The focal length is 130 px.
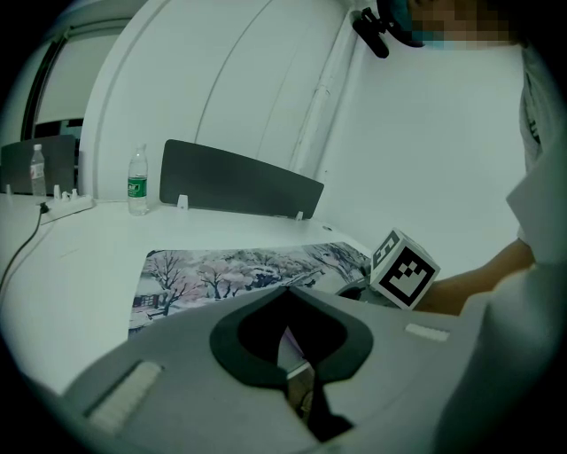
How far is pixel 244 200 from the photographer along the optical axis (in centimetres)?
58.7

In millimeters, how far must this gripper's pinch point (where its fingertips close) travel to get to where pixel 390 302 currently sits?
116

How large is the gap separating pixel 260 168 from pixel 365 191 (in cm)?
67.6

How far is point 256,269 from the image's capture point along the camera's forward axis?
12.23 inches

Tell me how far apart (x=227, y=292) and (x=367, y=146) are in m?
1.072

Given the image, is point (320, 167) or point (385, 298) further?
point (320, 167)

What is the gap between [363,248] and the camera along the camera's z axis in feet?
2.302

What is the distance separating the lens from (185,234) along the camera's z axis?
330 millimetres

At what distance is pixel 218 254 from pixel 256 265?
99 millimetres

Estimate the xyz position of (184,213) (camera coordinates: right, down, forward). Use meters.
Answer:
(-0.380, -0.041, 0.439)

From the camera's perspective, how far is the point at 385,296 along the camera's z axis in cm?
11.6

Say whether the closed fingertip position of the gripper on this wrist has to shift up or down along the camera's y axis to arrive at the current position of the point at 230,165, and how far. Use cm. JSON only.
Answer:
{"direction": "up", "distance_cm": 28.7}

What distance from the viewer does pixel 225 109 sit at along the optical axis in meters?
0.459

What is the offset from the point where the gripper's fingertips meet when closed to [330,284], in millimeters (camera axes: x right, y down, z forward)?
(118, 111, 227)

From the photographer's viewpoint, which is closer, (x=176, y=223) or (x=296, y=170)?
(x=176, y=223)

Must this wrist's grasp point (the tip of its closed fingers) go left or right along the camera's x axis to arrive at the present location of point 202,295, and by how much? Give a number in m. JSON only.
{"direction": "left", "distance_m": 0.152}

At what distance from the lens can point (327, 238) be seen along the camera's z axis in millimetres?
678

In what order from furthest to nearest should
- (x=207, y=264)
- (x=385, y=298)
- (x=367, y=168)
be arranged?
(x=367, y=168), (x=207, y=264), (x=385, y=298)

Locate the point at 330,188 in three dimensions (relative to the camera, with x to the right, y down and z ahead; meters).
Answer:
(0.339, -0.269, 0.957)

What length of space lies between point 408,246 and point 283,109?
2.641 feet

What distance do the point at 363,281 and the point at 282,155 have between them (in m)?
0.724

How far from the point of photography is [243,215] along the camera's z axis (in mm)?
599

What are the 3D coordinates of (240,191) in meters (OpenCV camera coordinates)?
(-0.192, -0.144, 0.556)

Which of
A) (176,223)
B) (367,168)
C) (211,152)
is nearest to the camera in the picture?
(176,223)

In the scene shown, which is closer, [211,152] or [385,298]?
[385,298]

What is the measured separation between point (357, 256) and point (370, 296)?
0.477 m

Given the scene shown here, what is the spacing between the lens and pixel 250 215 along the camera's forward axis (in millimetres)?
629
